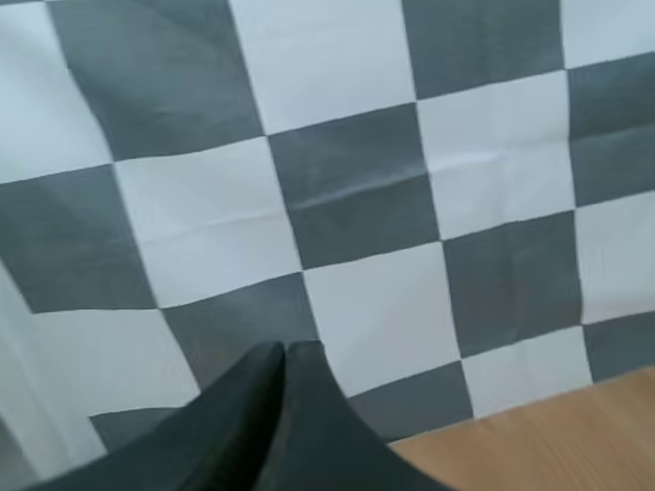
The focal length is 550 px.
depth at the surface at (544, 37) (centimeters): 52.5
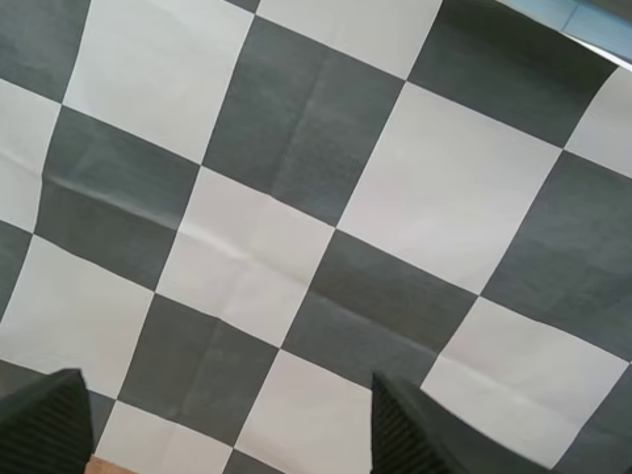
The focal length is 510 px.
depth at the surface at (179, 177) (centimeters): 53.1
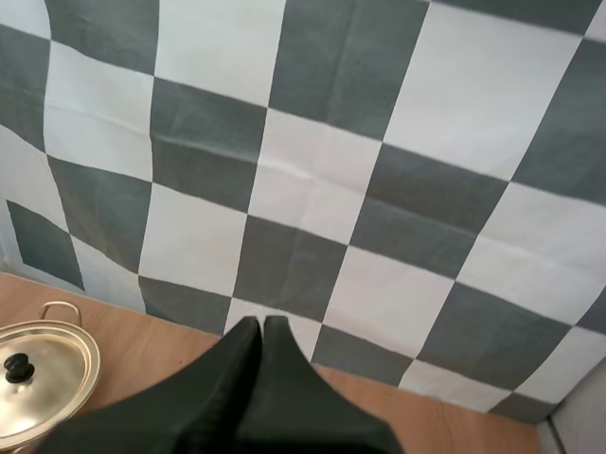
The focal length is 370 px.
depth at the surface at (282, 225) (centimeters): 54.2
